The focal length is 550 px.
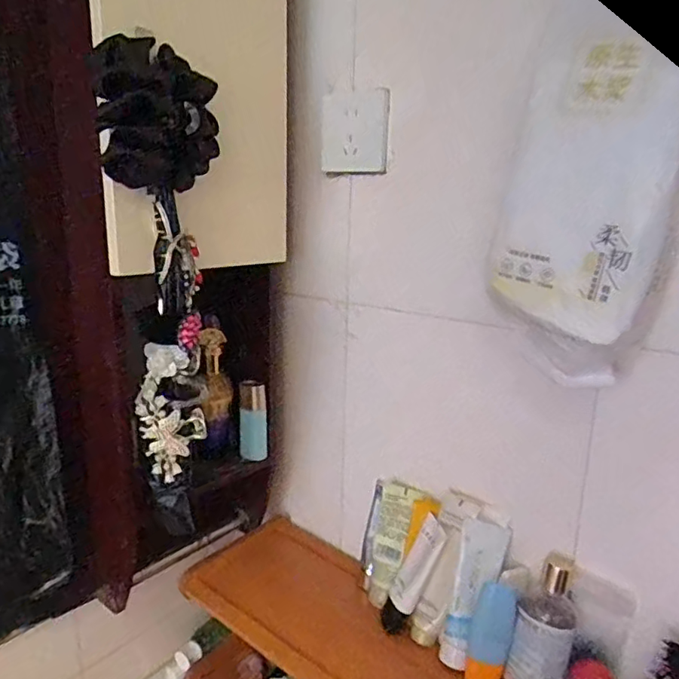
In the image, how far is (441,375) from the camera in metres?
0.631

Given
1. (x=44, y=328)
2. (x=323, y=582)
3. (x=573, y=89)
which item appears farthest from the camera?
(x=323, y=582)

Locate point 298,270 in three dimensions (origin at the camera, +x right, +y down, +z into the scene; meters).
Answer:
(-0.052, -0.089, 0.707)

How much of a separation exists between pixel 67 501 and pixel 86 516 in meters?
0.027

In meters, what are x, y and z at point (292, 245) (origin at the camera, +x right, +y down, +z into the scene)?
(-0.059, -0.120, 0.703)

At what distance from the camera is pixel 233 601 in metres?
0.656

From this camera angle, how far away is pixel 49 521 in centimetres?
58.3

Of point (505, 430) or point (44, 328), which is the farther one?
point (505, 430)

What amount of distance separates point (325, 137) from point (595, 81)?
32.1 cm

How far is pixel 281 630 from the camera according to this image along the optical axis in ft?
2.019

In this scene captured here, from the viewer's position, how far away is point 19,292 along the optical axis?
20.84 inches

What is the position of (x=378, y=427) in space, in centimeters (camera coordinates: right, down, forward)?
(5.1, 11.4, 71.3)

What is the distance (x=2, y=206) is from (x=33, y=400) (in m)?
0.190

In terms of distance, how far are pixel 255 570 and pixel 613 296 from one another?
0.544 meters

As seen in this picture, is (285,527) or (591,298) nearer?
(591,298)

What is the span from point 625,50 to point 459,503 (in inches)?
17.70

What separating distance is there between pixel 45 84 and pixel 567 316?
0.506 metres

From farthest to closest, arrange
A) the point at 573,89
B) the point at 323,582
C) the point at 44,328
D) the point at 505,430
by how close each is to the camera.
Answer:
the point at 323,582 → the point at 505,430 → the point at 44,328 → the point at 573,89

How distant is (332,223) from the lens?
25.95 inches

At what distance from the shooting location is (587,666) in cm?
53.5

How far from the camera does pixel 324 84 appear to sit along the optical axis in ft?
2.059

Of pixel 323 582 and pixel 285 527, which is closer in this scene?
pixel 323 582

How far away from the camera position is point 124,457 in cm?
60.9
